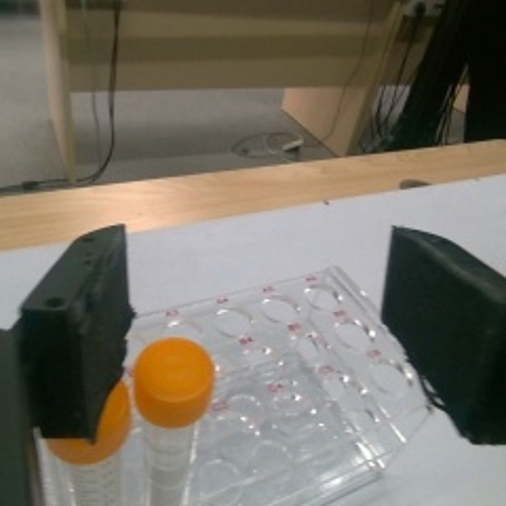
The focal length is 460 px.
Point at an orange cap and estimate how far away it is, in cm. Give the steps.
Pixel: (176, 365)
Edge pixels: (173, 338), (173, 426)
Size in the image = 426 − 338 = 88 px
Real size ≈ 2.2 cm
Depth = focal length × real size / size in the image = 460 × 2.2 / 88 = 11.5 cm
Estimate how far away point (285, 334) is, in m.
0.196
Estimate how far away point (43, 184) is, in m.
1.609
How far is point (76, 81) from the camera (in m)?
1.393
